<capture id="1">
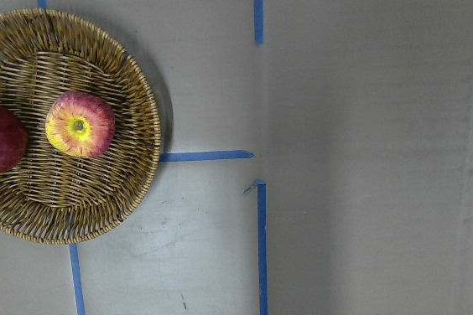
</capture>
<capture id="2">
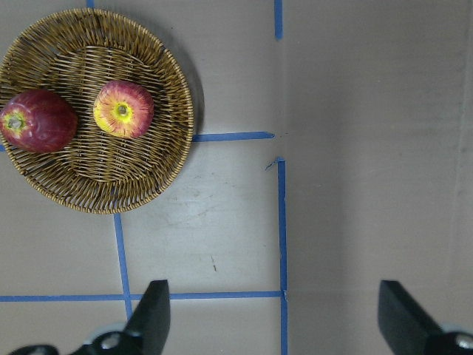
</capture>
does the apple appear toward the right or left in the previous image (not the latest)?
left
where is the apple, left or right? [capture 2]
left
